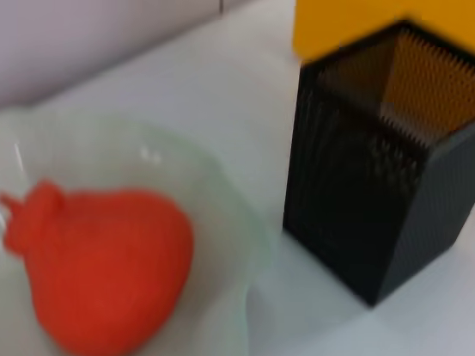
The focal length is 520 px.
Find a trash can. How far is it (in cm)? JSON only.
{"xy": [350, 173], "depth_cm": 24.2}
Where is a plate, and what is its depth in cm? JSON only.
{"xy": [229, 251], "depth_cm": 26.0}
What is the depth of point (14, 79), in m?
0.388
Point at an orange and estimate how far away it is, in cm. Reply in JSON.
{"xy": [100, 267], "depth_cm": 22.5}
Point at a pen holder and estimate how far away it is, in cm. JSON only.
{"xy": [383, 191], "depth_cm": 22.9}
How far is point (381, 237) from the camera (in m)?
0.246
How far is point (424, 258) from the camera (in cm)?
28.5
